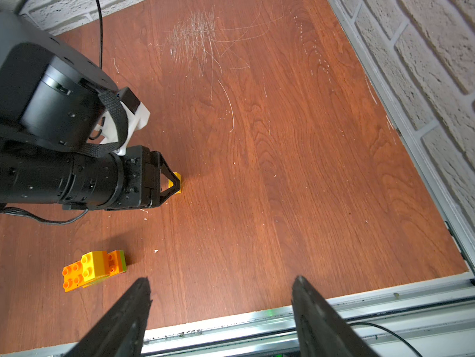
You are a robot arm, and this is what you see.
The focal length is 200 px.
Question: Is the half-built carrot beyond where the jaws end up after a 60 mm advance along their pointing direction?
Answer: yes

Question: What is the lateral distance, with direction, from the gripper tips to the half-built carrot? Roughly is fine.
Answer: About 177 mm left, I think.

